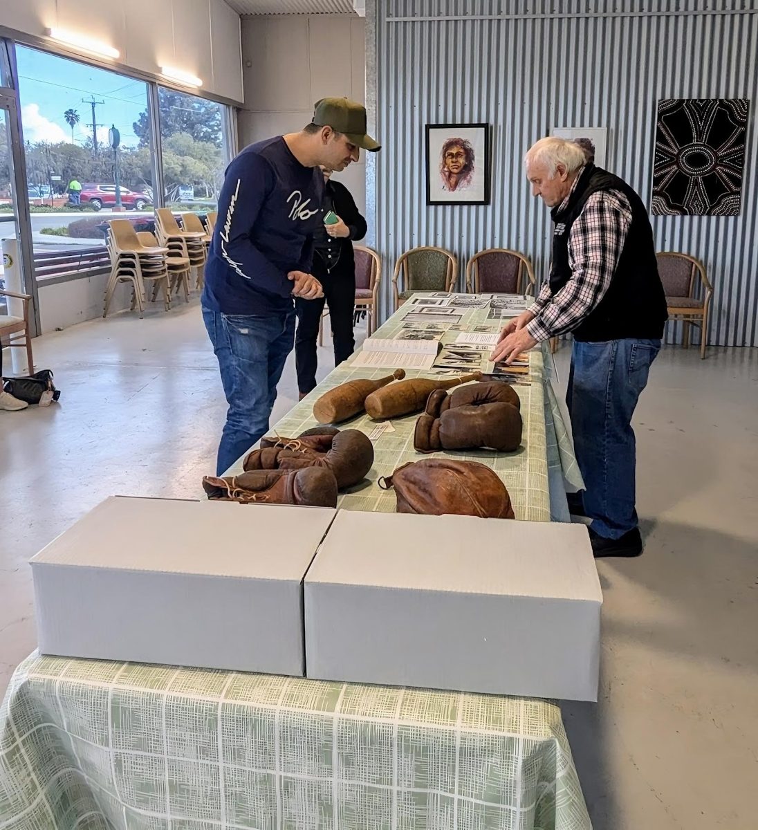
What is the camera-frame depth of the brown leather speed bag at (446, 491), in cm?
149.5
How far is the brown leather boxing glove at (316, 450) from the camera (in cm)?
173.8
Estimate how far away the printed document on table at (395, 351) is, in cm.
314.3
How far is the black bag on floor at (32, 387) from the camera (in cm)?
567.2
